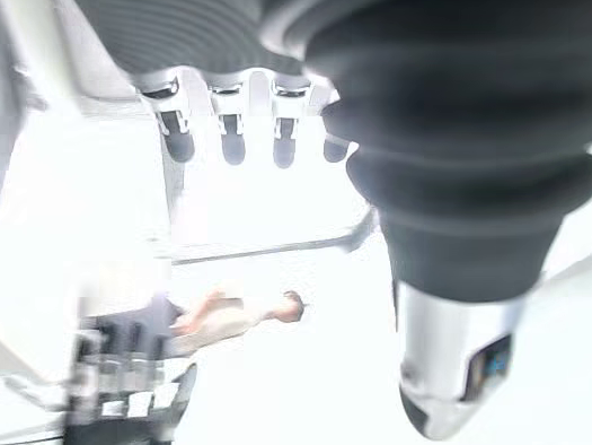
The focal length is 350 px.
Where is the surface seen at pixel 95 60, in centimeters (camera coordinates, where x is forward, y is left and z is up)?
(70.3, 40.3, 32.4)

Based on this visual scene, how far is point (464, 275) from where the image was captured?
0.211ft

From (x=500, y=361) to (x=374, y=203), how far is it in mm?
47

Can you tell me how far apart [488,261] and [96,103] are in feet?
2.961

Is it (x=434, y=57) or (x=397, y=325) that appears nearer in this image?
(x=434, y=57)

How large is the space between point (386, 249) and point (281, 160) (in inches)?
4.39

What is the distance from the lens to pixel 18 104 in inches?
13.60

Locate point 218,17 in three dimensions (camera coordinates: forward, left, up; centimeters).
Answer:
(8.2, 1.8, 4.7)

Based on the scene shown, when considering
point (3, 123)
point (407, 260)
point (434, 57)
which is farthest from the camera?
point (3, 123)

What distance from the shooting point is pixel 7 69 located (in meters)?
0.328

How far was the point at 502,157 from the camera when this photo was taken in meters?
0.050

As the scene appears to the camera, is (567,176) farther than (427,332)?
No

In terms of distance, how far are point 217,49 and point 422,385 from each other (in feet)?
0.327

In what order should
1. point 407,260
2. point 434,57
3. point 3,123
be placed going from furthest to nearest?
point 3,123
point 407,260
point 434,57

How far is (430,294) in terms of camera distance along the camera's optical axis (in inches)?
2.76

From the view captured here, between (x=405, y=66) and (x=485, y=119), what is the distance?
0.013m

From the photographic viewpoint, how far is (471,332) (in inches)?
2.87

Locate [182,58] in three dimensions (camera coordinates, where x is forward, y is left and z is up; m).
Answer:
(0.095, 0.031, 0.044)

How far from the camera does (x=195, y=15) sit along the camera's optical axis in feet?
0.264

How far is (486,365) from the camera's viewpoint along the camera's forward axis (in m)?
0.079

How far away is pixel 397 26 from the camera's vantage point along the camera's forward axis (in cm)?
4.9

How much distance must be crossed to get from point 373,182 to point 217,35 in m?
0.057
